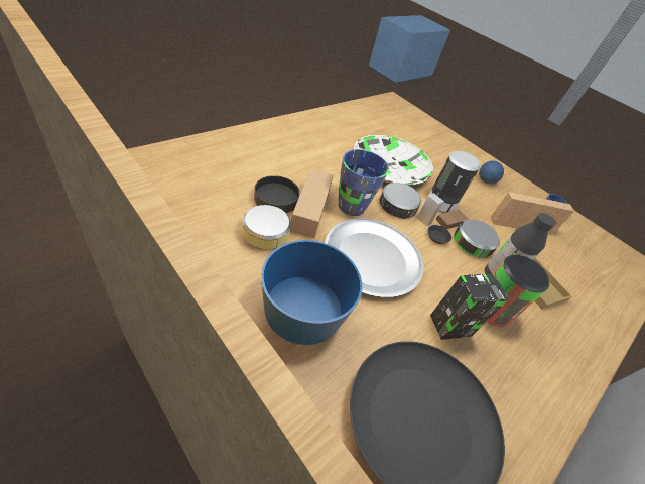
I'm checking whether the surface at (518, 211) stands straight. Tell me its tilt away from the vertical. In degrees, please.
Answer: 0
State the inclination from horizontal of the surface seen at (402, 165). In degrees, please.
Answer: 0
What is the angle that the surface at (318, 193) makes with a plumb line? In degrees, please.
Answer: 90
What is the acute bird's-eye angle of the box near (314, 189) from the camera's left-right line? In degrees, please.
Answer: 79
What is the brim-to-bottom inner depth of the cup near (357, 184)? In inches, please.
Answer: 4
